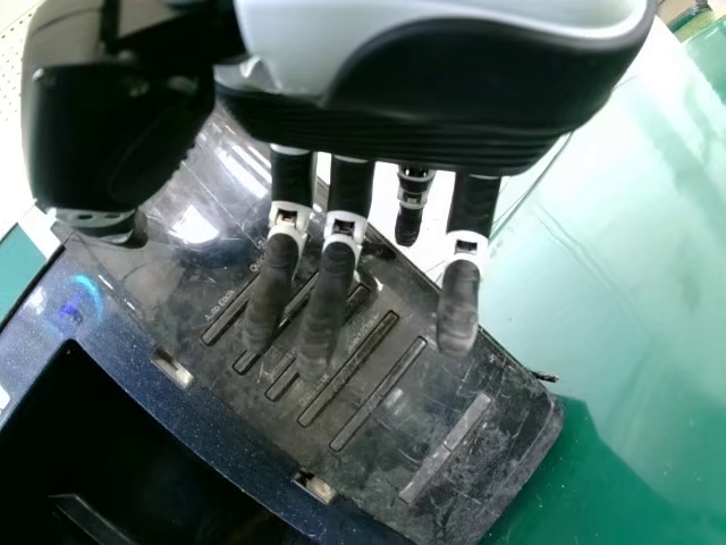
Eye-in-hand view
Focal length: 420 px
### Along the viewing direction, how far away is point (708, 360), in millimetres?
Roughly 151 mm.

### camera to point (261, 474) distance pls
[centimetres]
I'd estimate 17.9 cm.

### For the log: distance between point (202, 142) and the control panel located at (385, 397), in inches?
It's about 5.4 in.

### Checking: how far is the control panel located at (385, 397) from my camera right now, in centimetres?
It's roughly 17.1 cm from the lens.

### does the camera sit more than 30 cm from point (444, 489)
No.

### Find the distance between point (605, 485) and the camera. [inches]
It's about 5.9 in away.

